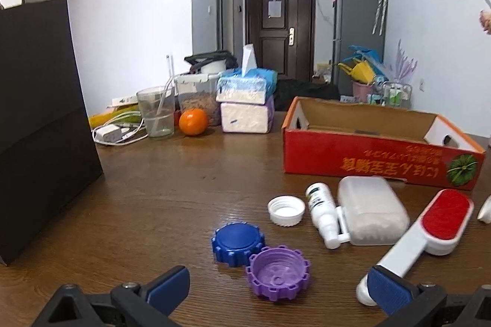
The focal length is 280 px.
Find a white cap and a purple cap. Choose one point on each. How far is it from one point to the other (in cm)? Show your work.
White cap: at (287, 210), depth ~ 32.0 cm
Purple cap: at (278, 278), depth ~ 24.6 cm
Difference across the image ~ 5.9 cm
Depth difference = 32.0 - 24.6 = 7.4 cm
Straight-line distance = sqrt(difference across the image**2 + depth difference**2) = sqrt(5.9**2 + 7.4**2) = 9.5 cm
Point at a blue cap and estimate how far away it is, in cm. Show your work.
Pixel: (238, 239)
Edges: (212, 248), (264, 240)
Span in pixels = sqrt((264 - 212)**2 + (248 - 240)**2) = 53 px
Real span ~ 5.2 cm
Distance from the camera = focal length * real span / span in pixels = 280 * 5.2 / 53 = 27.5 cm
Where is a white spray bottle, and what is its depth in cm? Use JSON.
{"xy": [325, 214], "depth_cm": 29.5}
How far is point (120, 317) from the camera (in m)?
0.080
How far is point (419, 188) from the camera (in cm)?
39.2
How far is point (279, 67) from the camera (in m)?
4.451
